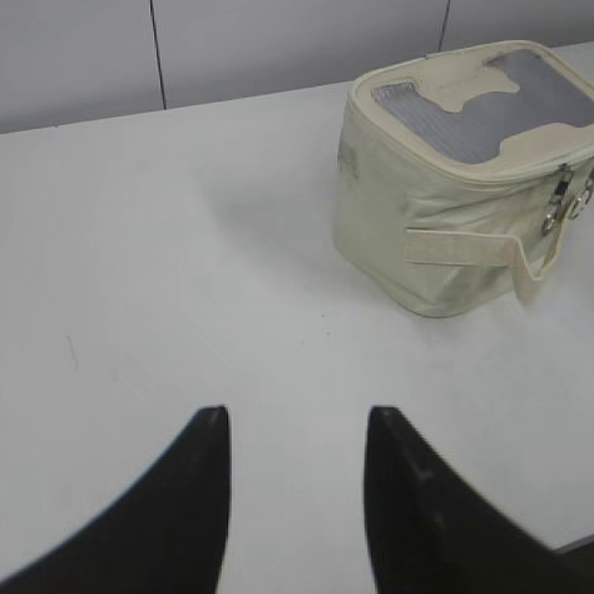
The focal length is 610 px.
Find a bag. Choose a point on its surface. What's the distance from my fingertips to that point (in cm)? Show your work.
Where the fingertips would meet: at (297, 462), depth ≈ 12.0 cm
Bag: at (471, 188), depth ≈ 38.1 cm
Forward = object depth - fingertip depth = 38.1 - 12.0 = 26.1 cm
Right of the fingertips ≈ 11.3 cm
Down from the fingertips ≈ -9.2 cm
Distance = sqrt(forward^2 + right^2 + down^2) = sqrt(26.1^2 + 11.3^2 + (-9.2)^2) = 29.9 cm
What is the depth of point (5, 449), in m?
0.394
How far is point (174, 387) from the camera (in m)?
0.427
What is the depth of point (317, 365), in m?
0.440
